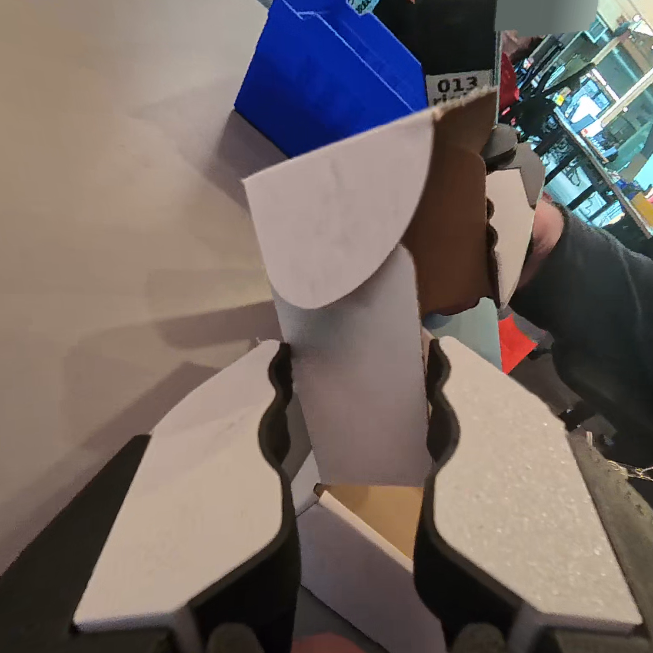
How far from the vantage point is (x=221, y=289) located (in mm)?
288

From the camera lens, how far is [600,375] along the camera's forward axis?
41.2 centimetres

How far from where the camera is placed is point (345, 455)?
0.455 ft

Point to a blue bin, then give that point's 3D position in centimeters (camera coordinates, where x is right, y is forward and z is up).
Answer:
(327,75), at (0.5, 40.4, 19.4)

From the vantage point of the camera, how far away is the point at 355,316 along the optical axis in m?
0.120

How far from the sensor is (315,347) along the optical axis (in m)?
0.128

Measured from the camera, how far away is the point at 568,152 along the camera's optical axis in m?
4.862

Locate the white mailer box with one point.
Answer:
(357, 405)

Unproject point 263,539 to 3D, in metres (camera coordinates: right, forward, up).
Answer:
(-0.009, 0.069, -0.033)

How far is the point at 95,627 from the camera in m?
0.058

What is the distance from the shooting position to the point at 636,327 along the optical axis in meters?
0.394

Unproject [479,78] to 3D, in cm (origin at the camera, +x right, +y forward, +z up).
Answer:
(9.3, 29.5, 14.3)
